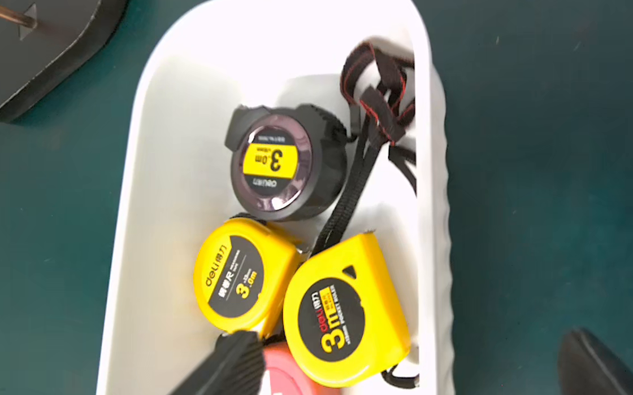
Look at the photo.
What's the depth of the spot at [265, 157] in this frame?
A) 0.207 metres
B) 0.956 metres
C) 0.445 metres
D) 2.054 metres
A
What's the depth of the black strap at [357, 174] in this frame?
A) 0.213 metres
B) 0.090 metres
C) 0.139 metres
A
What's the depth of the yellow tape measures at [347, 314] in this frame?
A) 0.595 metres
B) 0.336 metres
C) 0.189 metres
C
What's the depth of the storage box at [152, 174] in this frame?
A) 0.234 metres
B) 0.130 metres
C) 0.419 metres
A
